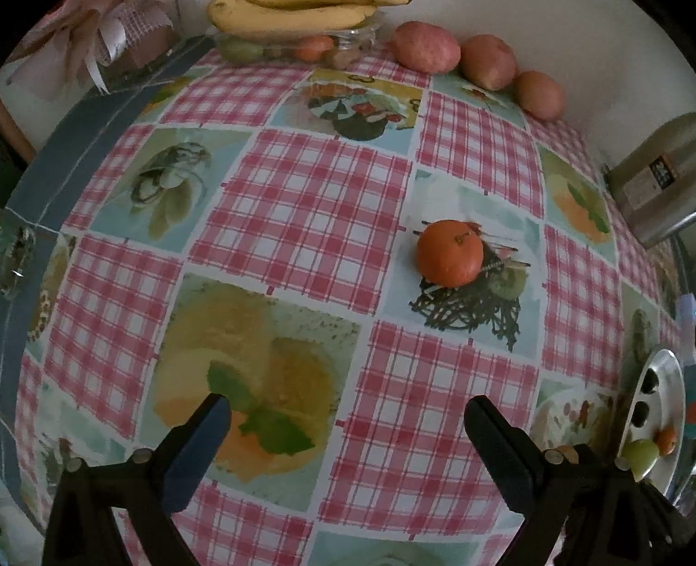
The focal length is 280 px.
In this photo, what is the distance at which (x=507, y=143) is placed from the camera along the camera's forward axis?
0.728 ft

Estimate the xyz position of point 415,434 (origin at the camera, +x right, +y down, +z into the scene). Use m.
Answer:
(0.038, 0.084, 0.139)

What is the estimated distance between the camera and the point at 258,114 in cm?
20.4

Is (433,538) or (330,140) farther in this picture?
(330,140)

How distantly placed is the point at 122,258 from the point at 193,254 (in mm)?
64

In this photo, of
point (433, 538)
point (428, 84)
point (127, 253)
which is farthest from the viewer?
point (428, 84)

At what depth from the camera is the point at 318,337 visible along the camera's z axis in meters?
0.15

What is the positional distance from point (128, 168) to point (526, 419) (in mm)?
374

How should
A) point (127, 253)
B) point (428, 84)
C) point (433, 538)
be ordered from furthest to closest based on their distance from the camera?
1. point (428, 84)
2. point (127, 253)
3. point (433, 538)

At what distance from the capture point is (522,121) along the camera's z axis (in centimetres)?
24.7

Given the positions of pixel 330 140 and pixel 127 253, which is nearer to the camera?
pixel 127 253

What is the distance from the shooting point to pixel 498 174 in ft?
0.68

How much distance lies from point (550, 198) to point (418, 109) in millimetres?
148

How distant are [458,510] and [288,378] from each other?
13.7 centimetres

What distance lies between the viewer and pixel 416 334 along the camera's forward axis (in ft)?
0.52

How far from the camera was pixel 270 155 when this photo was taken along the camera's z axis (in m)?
0.19

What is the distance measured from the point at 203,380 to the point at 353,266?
110 millimetres

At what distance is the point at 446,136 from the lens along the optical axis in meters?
0.21

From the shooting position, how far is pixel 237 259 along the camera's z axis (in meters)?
0.16

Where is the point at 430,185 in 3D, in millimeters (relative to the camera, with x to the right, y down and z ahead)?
(60, -72, 193)

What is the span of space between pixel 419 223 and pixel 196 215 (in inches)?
5.92

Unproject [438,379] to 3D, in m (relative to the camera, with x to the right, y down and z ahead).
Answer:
(0.053, 0.055, 0.151)

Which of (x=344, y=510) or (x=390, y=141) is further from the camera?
(x=390, y=141)
